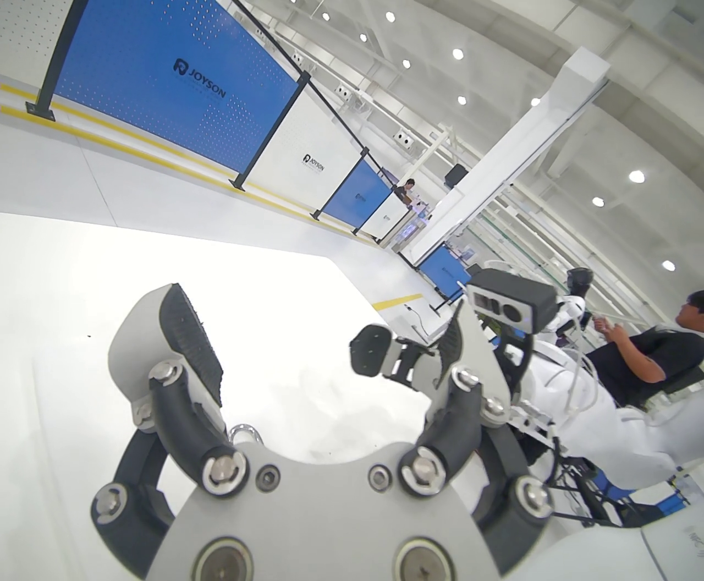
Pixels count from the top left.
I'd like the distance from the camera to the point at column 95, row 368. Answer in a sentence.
It's 0.217 metres away.

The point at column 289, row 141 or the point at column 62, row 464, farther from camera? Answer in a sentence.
I'd go with the point at column 289, row 141.

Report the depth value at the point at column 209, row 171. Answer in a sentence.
It's roughly 2.229 metres from the lens.

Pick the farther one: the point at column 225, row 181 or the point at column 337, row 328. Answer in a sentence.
The more distant is the point at column 225, row 181.

